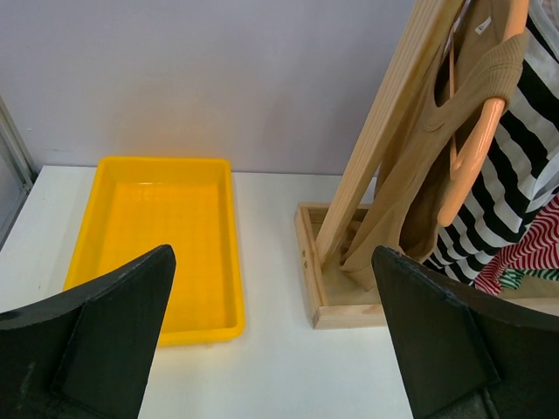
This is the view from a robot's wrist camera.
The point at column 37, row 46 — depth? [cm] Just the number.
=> 52.0
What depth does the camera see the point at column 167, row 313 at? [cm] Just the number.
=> 52.4
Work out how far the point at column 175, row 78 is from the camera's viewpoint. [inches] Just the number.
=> 23.1
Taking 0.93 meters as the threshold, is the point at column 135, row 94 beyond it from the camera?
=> Nope
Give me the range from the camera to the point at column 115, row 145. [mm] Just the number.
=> 672
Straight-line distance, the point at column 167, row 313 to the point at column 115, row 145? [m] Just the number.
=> 0.359
